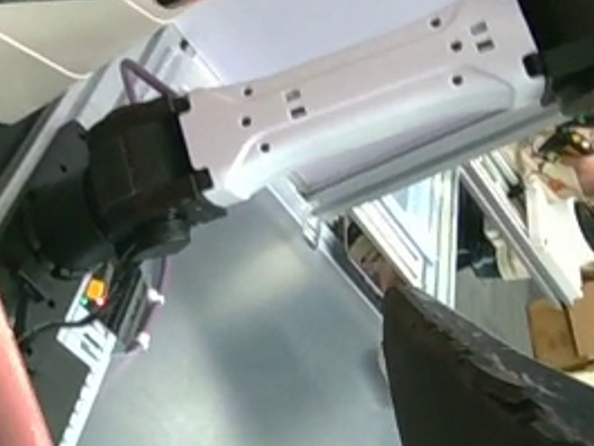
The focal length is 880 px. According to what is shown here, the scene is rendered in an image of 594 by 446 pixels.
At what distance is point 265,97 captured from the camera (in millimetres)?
493

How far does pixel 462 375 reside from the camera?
109mm

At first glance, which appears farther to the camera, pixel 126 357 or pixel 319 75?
pixel 126 357

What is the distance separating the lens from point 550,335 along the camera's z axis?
3.878 meters

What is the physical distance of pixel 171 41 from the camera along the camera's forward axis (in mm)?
816

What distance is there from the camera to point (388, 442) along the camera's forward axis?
2.931 ft

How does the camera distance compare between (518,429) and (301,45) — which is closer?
(518,429)

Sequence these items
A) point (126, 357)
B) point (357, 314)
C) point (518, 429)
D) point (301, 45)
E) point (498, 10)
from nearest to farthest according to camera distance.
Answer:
point (518, 429)
point (498, 10)
point (126, 357)
point (301, 45)
point (357, 314)

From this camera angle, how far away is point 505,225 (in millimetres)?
1467

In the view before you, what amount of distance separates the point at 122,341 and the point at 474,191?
0.915m

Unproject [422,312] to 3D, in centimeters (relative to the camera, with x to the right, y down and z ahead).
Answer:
(1.8, 1.3, 13.0)

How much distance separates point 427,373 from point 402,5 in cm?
70.4

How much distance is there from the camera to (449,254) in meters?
1.172

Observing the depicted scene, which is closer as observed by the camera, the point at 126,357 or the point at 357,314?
the point at 126,357

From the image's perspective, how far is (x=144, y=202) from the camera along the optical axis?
50.0 centimetres

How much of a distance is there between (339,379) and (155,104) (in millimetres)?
428

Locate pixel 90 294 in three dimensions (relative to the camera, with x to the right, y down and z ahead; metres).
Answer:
(-0.144, 0.050, 0.600)

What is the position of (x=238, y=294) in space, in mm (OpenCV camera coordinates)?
(-52, 62, 764)

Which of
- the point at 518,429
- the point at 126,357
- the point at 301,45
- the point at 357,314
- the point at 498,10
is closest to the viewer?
the point at 518,429

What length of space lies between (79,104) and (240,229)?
20.6 cm

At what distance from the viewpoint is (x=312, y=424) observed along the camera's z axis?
2.586ft

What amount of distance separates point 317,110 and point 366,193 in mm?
435

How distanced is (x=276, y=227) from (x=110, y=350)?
0.939 ft
